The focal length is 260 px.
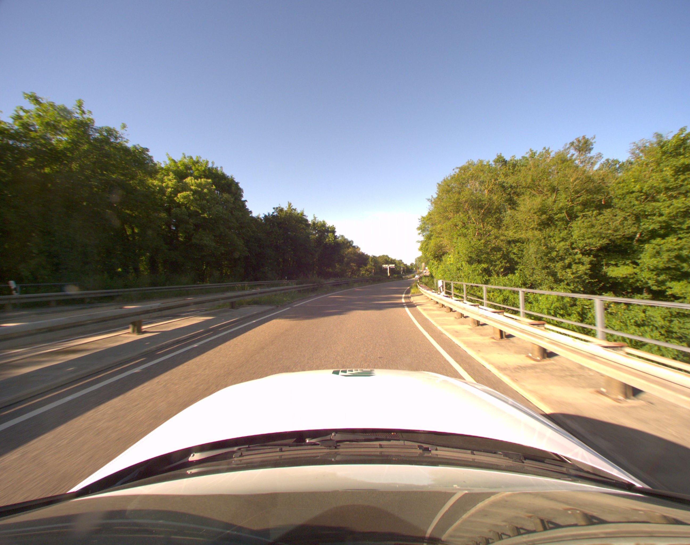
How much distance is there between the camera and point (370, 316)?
9214 millimetres

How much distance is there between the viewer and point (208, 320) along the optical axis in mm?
7596

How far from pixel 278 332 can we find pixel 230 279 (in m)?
24.3

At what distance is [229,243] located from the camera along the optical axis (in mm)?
26178

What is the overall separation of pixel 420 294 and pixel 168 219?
2034cm

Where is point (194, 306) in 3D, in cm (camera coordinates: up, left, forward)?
(-101, 441, 731)

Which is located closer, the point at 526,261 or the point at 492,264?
the point at 526,261

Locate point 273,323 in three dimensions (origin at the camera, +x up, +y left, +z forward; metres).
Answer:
(-1.53, 2.26, 7.65)

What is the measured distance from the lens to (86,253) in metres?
14.4

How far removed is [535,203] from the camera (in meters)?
14.2

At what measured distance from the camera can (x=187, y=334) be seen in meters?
5.90

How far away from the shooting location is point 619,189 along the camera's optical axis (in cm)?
1262

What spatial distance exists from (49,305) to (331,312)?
13312 millimetres

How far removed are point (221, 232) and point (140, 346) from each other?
2116 cm

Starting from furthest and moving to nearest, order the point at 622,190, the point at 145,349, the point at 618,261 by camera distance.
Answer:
the point at 618,261, the point at 622,190, the point at 145,349

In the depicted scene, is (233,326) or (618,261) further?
(618,261)

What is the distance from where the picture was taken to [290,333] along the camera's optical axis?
6446 millimetres

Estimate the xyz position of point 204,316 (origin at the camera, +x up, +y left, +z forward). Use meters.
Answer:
(-1.43, 4.67, 8.29)

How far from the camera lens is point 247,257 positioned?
30.9 meters

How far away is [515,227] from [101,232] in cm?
2547

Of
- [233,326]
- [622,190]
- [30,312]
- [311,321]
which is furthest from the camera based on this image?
[622,190]

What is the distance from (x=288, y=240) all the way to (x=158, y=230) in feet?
64.4

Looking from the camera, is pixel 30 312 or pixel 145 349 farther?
pixel 30 312
